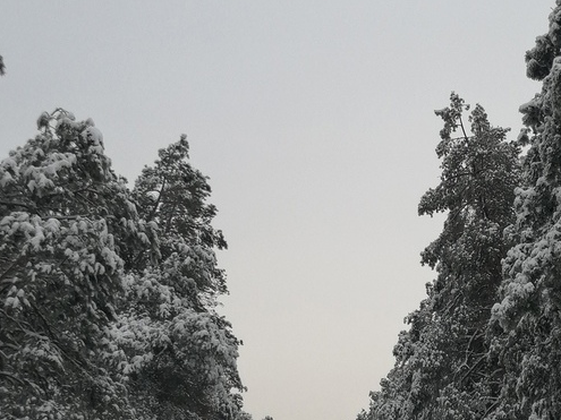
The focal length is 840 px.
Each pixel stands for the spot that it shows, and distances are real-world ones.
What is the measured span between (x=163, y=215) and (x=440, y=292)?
9.87 meters

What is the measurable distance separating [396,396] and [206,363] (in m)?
17.9

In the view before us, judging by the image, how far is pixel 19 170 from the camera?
17.4 m

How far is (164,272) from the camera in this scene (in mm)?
27237

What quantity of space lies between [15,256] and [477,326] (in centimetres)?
1399

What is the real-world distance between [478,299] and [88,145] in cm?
1261

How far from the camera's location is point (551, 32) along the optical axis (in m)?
15.5

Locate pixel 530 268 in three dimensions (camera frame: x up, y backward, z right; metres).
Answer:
(-1.01, -14.07, 4.28)

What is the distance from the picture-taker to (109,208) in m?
18.8

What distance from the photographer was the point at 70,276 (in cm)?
1703

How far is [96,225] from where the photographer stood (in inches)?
669

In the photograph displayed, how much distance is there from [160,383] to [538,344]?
46.7 feet

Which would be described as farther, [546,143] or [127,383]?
[127,383]

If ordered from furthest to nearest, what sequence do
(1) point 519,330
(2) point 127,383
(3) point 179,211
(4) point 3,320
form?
(3) point 179,211 > (2) point 127,383 > (4) point 3,320 > (1) point 519,330

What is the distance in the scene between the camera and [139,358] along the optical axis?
2403 cm

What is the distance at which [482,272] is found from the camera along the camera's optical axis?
79.7ft

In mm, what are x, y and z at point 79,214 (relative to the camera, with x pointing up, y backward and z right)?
(-98, -18025, -4210)

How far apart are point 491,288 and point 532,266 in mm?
10725

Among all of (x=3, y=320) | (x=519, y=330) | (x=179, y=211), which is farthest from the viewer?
(x=179, y=211)

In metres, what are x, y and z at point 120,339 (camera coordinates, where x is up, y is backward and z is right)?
(-3.56, -23.43, -4.38)

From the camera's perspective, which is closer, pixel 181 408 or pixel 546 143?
pixel 546 143

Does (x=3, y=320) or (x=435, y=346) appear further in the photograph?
(x=435, y=346)

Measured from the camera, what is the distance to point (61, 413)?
16773mm
